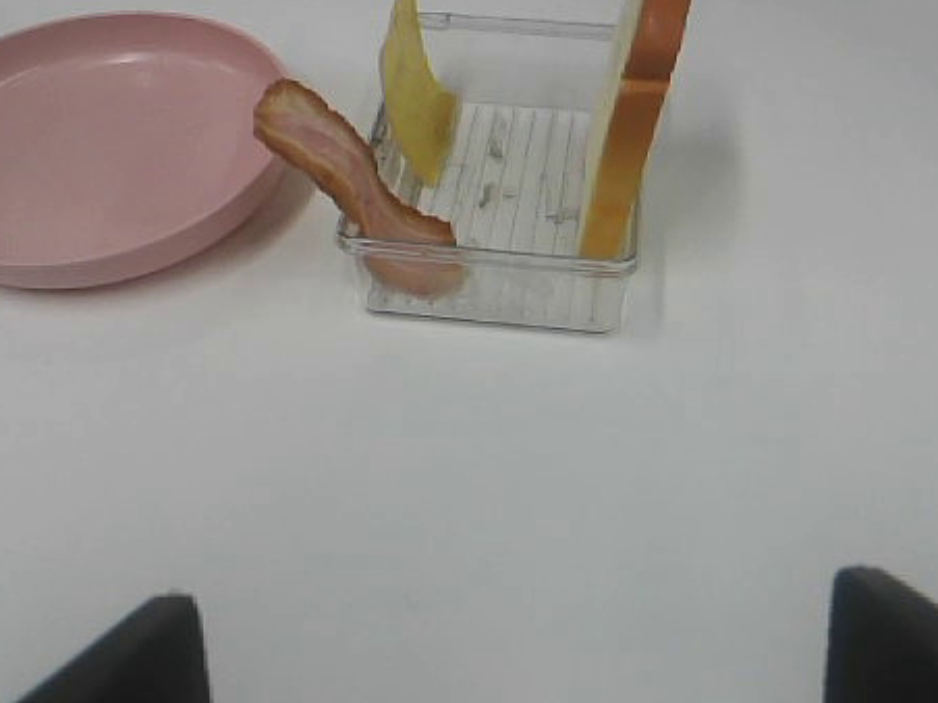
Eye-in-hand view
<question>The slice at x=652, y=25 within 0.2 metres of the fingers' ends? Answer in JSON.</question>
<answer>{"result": false}</answer>
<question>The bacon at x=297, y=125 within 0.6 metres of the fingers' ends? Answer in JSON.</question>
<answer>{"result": true}</answer>
